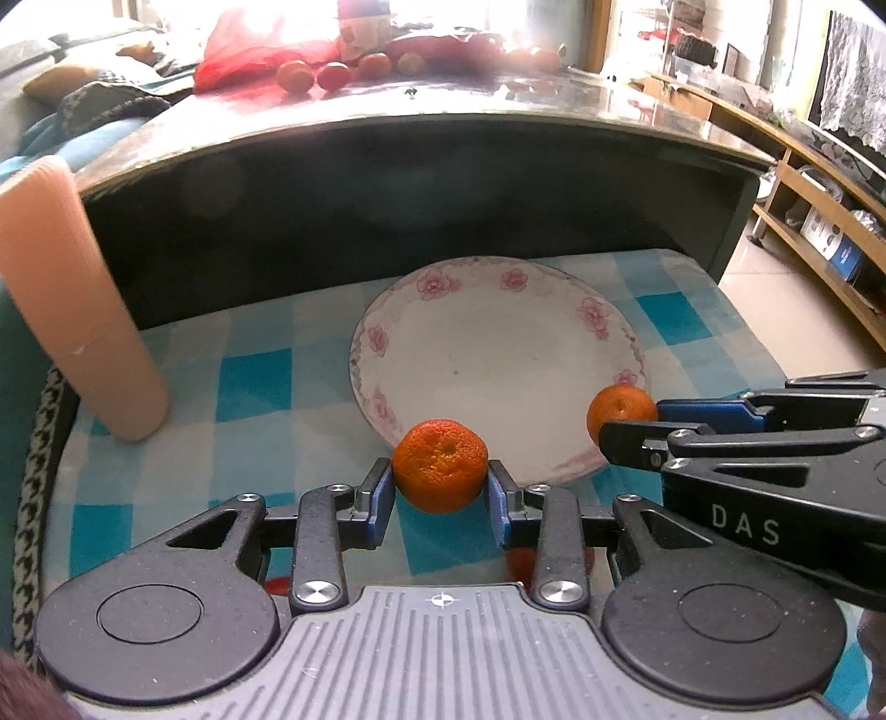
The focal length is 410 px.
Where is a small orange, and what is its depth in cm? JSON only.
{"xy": [438, 463], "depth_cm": 13.1}
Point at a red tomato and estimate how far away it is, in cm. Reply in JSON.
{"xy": [333, 76], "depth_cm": 27.4}
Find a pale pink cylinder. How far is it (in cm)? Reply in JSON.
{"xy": [97, 361], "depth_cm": 16.9}
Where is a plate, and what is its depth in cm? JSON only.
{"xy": [499, 346], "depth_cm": 27.5}
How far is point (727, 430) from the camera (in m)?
0.130
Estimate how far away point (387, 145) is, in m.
0.227
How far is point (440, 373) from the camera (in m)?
0.262
